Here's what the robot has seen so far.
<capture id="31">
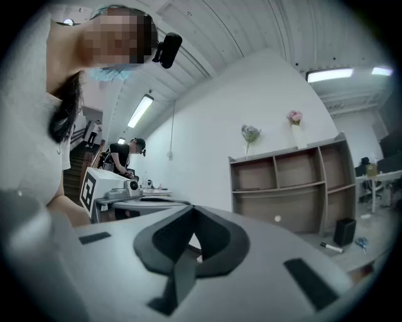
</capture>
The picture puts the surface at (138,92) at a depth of 1.5 meters.
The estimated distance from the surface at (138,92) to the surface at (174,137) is 1.3 meters.
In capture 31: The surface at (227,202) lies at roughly 0.8 meters from the camera.
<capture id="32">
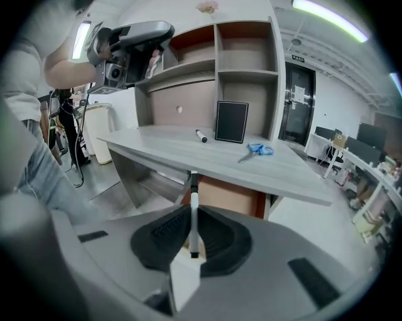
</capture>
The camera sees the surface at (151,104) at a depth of 0.7 meters.
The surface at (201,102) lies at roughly 0.5 meters from the camera.
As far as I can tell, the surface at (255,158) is 0.2 meters from the camera.
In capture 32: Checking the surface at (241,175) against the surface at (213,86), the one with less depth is the surface at (241,175).
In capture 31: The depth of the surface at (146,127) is 2.6 meters.
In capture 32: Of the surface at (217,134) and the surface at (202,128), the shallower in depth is the surface at (217,134).
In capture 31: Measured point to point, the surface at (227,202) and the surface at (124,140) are 3.5 meters apart.
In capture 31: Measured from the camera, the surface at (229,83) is 1.0 meters away.
